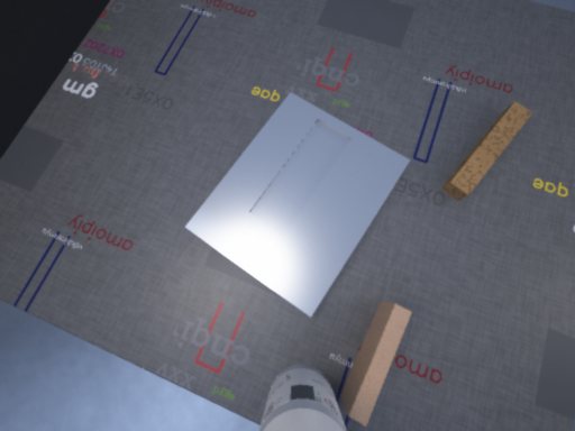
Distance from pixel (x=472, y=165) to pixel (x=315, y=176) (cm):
18.3 cm
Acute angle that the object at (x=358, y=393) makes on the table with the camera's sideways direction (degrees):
62 deg
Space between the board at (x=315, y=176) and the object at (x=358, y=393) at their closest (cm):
5.5 cm
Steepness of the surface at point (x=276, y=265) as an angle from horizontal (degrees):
0 deg
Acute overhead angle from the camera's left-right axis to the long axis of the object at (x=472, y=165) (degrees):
48 deg
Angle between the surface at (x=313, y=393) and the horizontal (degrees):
90 deg
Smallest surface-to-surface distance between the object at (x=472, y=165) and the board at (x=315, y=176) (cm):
5.0 cm
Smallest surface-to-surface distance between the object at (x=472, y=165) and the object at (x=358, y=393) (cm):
15.1 cm
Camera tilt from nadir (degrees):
15 deg
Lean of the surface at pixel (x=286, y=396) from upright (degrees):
0 deg
